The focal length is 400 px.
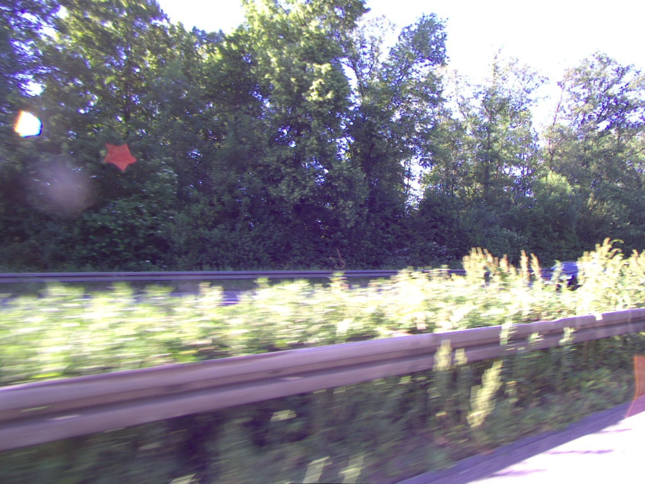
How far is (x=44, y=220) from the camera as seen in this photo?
1620 centimetres

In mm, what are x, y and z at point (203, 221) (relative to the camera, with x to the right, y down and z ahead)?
(-5816, -959, 19535)

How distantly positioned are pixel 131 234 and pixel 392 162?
15.9m

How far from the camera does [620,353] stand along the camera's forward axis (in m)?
4.98

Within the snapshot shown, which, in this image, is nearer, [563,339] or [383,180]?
[563,339]

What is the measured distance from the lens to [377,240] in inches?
950

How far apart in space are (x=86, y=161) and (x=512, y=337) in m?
16.4

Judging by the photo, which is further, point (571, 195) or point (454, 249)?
point (571, 195)

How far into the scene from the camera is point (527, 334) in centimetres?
410

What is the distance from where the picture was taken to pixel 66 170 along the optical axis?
635 inches

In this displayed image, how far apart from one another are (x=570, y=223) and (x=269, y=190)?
2660 centimetres

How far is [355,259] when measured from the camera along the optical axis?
23105mm

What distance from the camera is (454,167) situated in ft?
140

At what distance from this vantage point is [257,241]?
20.3 m

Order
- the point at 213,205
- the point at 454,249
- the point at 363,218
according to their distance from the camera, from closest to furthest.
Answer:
the point at 213,205 < the point at 363,218 < the point at 454,249

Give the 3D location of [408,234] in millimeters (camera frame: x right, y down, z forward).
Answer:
(5744, -484, 26452)

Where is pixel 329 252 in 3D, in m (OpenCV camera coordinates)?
(0.42, 0.58, 22.32)

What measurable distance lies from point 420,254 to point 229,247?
1286cm

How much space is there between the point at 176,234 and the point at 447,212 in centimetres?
1886

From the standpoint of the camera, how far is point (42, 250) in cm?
1601

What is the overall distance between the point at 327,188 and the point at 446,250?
456 inches

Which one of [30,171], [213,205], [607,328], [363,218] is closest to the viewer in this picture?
[607,328]

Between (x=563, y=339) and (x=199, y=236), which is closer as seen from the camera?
(x=563, y=339)
